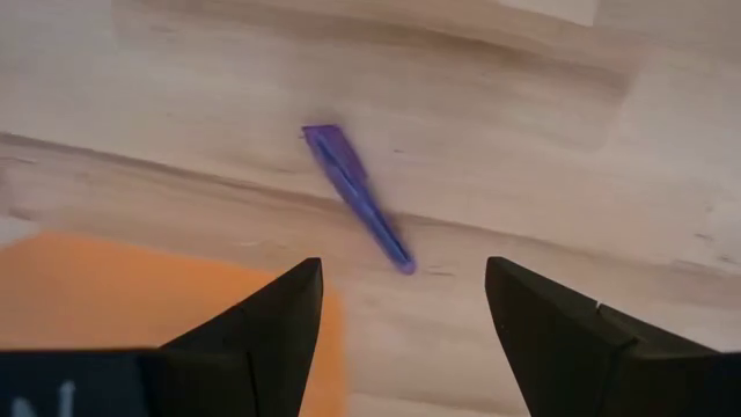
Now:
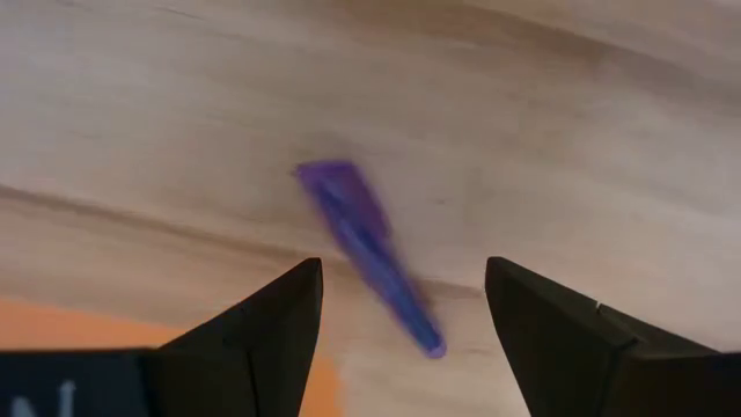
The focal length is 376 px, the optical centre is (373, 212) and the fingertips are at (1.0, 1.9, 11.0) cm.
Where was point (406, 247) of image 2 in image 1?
[382, 186]
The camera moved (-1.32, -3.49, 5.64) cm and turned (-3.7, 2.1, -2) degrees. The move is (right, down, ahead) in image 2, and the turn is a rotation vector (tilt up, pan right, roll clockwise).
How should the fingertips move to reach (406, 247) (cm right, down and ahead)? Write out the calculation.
Match in image 1: (382, 186)
Lens distortion: small
With the camera's turn undone = (382, 186) rotated by (3.7, -2.1, 2) degrees = (370, 162)
Parallax in y = 162 - 247 = -85 px
Pixels from centre = 162 - 212 = -50 px
Depth = (focal length * move down - pixels from centre * move ahead) / parallax = (376 * (-3.49) - (-50) * 5.64) / (-85) = (-1312.24 - (-282)) / (-85) = -1030.24 / (-85) = 12.1 cm
Right of the camera = (x - centre x) * depth / focal length = (406 - 373) * 12.1 / 376 = 1.1 cm
Down from the camera = (y - centre y) * depth / focal length = (247 - 212) * 12.1 / 376 = 1.1 cm
From the fingertips = (right, down, depth) - fingertips = (1.1, 1.1, 12.1) - (1.0, 1.9, 11.0) = (0.1, -0.8, 1.1) cm
Is that point where the fingertips would close? maybe
